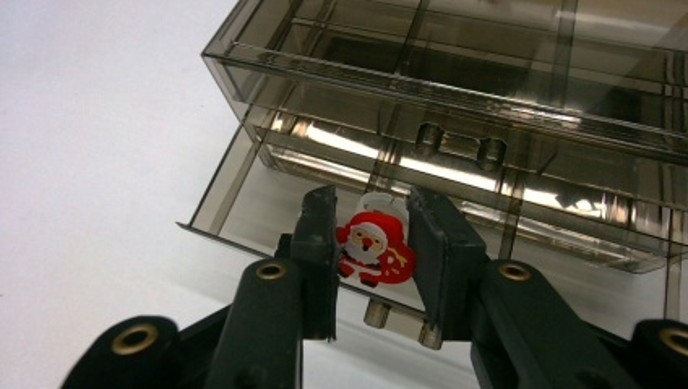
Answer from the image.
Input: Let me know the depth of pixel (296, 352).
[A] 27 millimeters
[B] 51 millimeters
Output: [B] 51 millimeters
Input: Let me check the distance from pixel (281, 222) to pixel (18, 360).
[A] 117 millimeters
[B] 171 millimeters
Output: [B] 171 millimeters
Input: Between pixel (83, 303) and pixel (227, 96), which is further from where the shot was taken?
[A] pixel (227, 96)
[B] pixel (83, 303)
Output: [B] pixel (83, 303)
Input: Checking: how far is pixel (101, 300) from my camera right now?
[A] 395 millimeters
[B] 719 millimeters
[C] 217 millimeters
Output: [C] 217 millimeters
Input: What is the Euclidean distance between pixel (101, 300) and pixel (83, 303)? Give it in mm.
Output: 12 millimeters
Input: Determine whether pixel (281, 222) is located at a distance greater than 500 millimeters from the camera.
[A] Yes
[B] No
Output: [B] No
